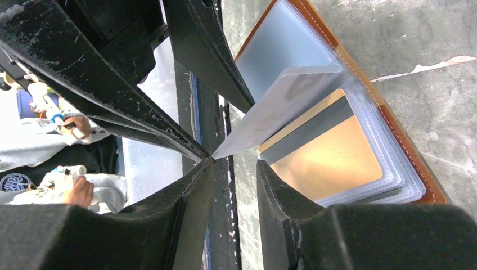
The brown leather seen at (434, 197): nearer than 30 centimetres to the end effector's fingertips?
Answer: yes
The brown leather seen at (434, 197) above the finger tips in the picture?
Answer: no
